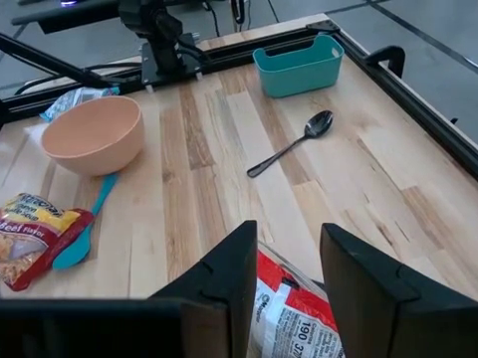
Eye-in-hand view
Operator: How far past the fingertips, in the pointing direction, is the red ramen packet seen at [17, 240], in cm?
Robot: The red ramen packet seen at [17, 240] is 23.2 centimeters ahead.
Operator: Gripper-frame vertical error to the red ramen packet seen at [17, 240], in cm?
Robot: The up/down move of the end effector in its own frame that lines it up with the red ramen packet seen at [17, 240] is 14.3 centimeters down.
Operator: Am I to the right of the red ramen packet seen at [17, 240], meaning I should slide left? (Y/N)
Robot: Y
